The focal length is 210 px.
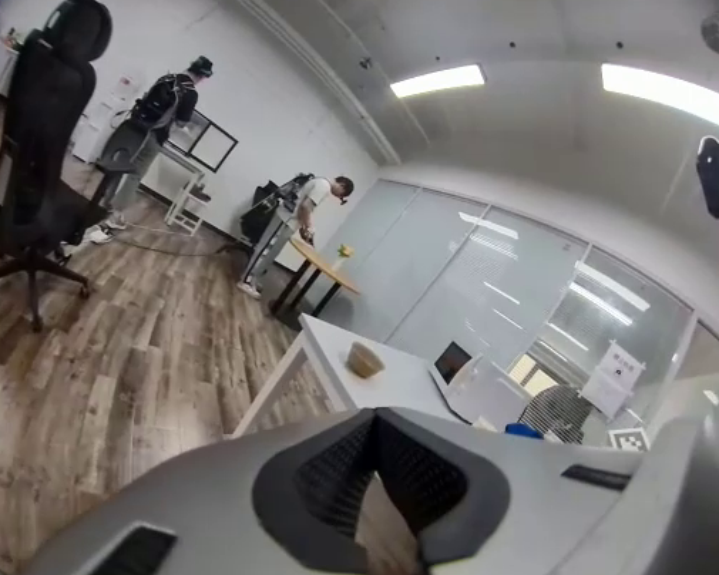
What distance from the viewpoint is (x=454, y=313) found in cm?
184.2

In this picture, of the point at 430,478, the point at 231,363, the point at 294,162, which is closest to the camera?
the point at 430,478

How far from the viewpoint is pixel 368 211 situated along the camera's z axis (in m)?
3.279

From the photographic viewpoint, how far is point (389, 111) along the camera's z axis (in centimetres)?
283.1

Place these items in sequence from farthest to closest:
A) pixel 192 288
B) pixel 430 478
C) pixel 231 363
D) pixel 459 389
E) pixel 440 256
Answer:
1. pixel 440 256
2. pixel 192 288
3. pixel 231 363
4. pixel 459 389
5. pixel 430 478

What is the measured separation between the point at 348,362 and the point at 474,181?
2788mm

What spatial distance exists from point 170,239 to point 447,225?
9.715 feet

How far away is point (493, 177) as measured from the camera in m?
2.217

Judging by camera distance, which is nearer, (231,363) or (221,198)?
(231,363)

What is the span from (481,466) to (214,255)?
9.088 ft

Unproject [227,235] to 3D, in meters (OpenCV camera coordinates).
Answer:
(-1.865, -0.754, 2.749)

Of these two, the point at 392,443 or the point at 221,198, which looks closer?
the point at 392,443

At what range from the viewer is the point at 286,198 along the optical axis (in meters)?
2.008

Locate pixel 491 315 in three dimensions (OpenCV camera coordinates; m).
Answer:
(1.133, 0.227, 1.645)

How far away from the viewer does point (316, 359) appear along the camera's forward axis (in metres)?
0.536

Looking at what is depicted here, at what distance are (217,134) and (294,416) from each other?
2.780m

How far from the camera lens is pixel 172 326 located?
103.4 centimetres

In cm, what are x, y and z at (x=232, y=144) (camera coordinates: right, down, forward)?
(-139.9, -160.1, 196.7)

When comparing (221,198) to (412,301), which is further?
(221,198)

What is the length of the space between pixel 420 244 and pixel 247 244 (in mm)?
2332

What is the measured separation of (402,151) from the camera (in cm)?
345.4

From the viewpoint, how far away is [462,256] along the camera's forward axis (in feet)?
6.710

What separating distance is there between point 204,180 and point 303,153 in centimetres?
142.2
